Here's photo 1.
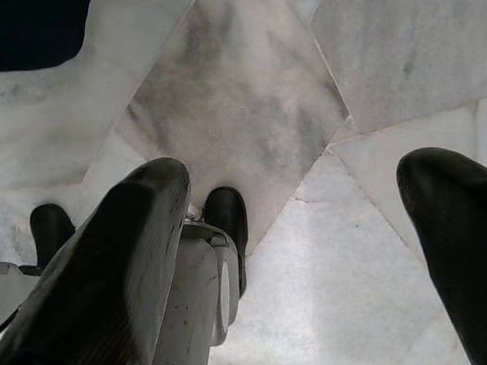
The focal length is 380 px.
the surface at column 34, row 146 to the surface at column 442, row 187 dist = 68cm
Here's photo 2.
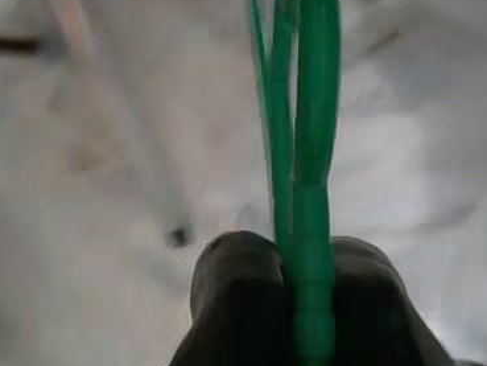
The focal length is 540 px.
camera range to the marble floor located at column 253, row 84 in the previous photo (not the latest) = 61cm
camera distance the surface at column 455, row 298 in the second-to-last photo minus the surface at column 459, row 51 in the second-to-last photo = -52cm
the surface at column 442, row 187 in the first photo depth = 8cm
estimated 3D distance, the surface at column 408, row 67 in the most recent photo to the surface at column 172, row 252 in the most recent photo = 36cm
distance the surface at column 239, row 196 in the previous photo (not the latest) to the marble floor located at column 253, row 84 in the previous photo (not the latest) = 18cm
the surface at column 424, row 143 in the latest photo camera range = 64cm
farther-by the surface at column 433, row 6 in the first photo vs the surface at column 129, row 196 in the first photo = 52cm
